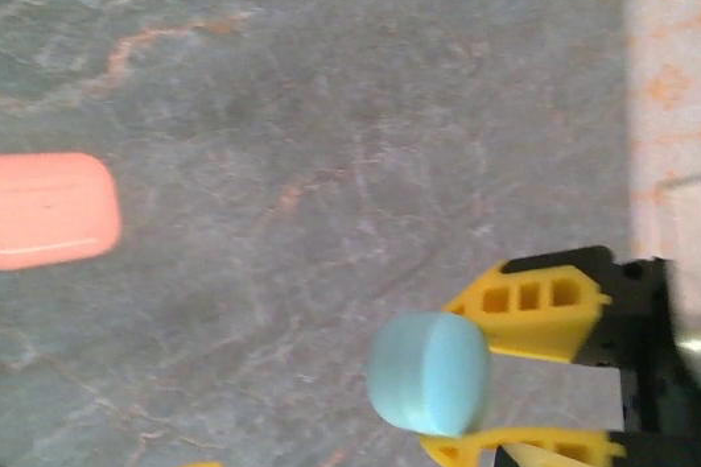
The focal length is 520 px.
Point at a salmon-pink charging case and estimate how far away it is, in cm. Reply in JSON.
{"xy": [23, 210], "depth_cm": 19.9}
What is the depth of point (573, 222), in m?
0.570
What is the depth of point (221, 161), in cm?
27.9
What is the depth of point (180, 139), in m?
0.263
